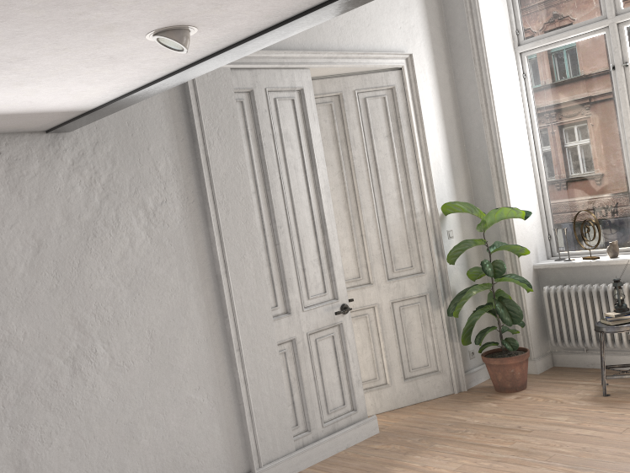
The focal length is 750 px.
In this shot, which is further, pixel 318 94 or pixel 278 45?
pixel 318 94

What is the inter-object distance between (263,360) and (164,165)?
4.84 ft

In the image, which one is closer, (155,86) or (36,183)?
(155,86)

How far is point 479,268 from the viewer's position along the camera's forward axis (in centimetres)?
648

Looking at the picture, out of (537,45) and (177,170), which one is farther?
(537,45)

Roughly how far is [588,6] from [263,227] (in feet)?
11.4

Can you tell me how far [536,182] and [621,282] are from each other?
142cm

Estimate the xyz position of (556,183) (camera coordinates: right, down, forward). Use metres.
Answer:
(2.17, -0.48, 6.88)

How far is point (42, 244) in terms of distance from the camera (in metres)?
4.05

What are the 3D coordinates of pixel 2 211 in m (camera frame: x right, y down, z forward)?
(-1.67, -0.14, 3.91)

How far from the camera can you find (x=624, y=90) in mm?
6293

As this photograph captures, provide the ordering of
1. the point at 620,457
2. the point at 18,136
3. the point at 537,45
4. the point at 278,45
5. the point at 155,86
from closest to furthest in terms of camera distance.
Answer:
the point at 155,86
the point at 18,136
the point at 620,457
the point at 278,45
the point at 537,45

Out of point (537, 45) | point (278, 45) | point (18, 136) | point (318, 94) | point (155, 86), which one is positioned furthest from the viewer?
point (537, 45)

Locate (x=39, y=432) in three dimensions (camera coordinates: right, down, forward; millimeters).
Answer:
(-1488, 1060, 3946)

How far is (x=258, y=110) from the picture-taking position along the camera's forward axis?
5250 millimetres

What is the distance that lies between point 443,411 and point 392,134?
2.31m

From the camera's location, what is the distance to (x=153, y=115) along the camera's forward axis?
15.2 feet

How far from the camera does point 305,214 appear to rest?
551 centimetres

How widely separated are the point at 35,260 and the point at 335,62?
9.39 feet

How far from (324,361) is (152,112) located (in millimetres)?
2203

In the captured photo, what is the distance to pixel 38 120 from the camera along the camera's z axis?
3.73 metres

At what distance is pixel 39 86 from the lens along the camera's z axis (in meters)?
2.97

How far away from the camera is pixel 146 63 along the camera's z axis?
2918 mm
